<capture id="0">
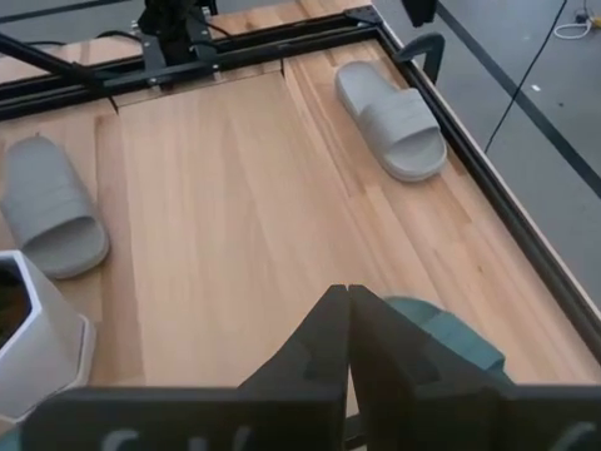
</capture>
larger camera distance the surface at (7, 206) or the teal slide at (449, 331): The surface at (7, 206)
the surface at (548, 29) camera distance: 215.8 cm
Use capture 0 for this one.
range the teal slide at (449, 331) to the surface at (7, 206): 55.3 cm
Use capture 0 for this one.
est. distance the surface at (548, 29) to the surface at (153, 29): 230.7 cm
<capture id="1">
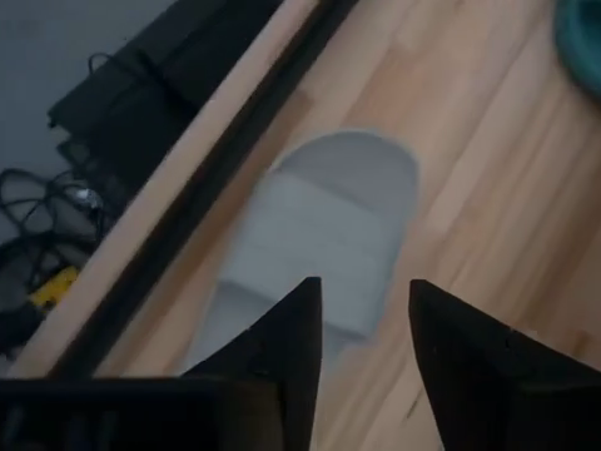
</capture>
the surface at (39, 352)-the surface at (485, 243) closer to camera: The surface at (39, 352)
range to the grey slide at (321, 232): 22.5 cm
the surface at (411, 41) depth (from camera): 29.8 cm
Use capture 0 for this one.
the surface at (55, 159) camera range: 57.2 cm
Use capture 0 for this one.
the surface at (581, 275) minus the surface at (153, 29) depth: 73.0 cm
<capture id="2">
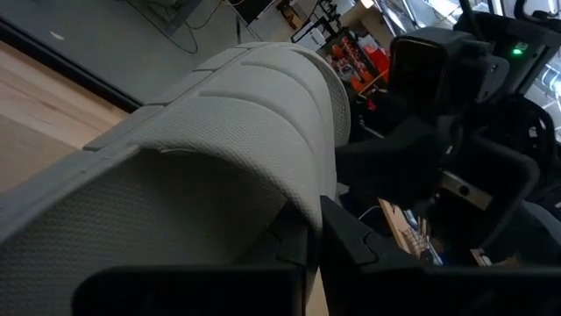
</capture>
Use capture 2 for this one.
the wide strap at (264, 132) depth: 8.8 cm
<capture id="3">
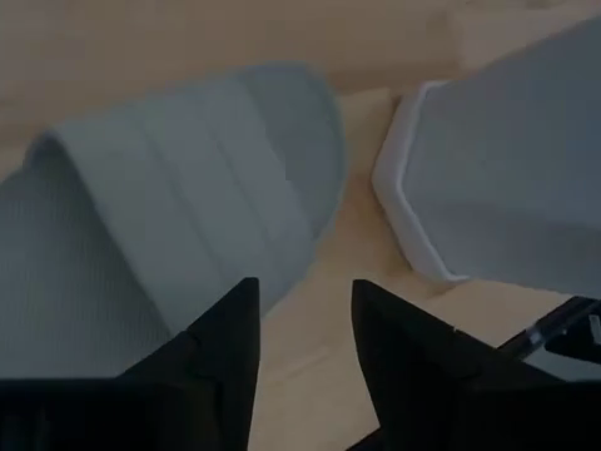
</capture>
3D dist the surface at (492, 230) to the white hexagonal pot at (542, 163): 4.1 cm
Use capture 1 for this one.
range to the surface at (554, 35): 31.9 cm
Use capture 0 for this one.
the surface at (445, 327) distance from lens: 41.8 cm
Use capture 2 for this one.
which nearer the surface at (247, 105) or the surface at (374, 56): The surface at (247, 105)
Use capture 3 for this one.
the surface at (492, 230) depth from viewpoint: 19.6 cm
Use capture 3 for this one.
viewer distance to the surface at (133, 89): 18.0 cm
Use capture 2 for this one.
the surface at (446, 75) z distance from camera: 19.7 cm
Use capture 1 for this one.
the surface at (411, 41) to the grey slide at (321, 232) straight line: 17.4 cm
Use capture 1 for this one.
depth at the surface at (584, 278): 31.6 cm
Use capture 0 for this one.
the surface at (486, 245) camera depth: 51.8 cm
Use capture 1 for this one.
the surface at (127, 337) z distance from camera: 25.9 cm
